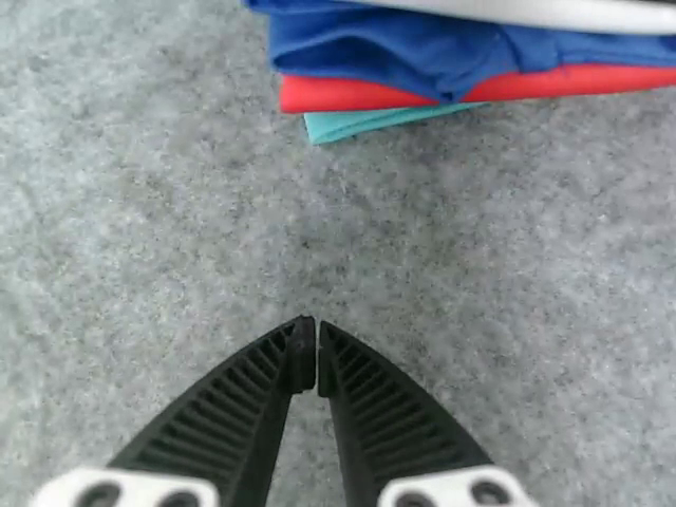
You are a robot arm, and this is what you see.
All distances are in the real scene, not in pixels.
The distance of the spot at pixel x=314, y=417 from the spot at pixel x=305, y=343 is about 2.7 cm.
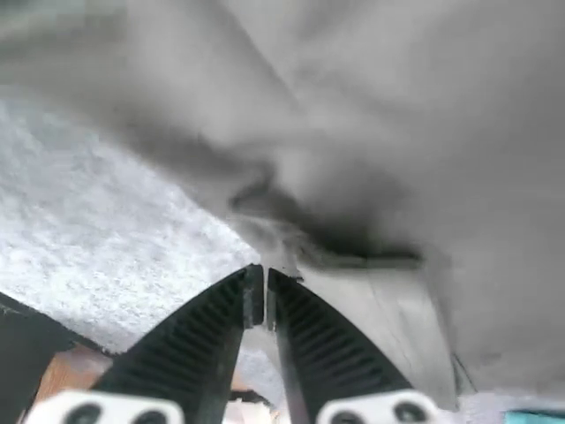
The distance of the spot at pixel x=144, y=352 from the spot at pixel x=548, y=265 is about 13.9 cm.
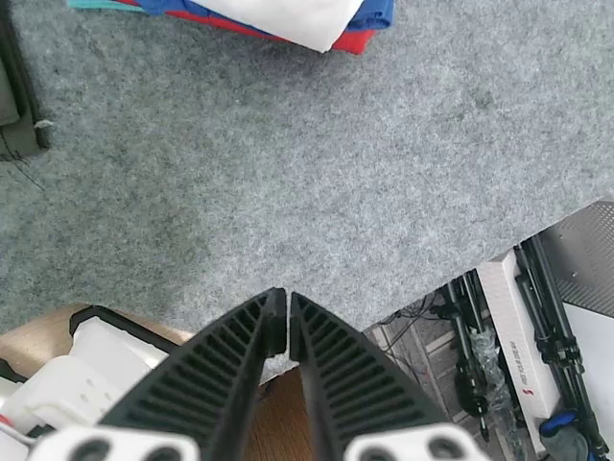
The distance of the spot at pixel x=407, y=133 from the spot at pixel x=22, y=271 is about 22.1 cm.
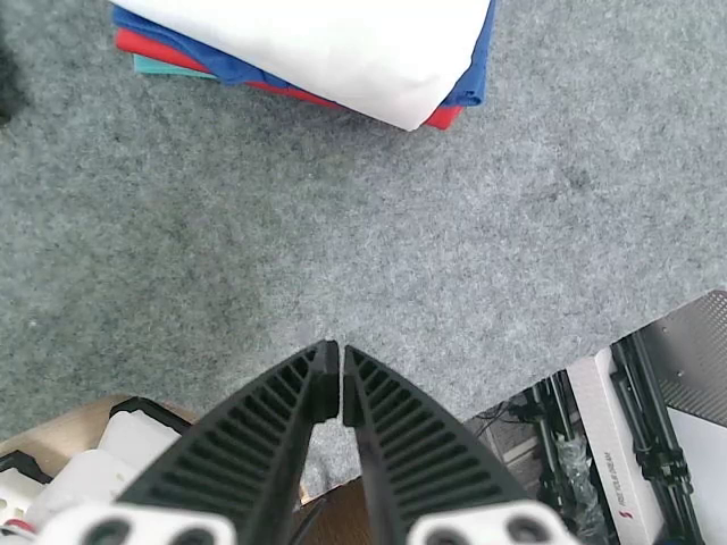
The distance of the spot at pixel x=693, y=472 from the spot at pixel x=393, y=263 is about 114.7 cm.
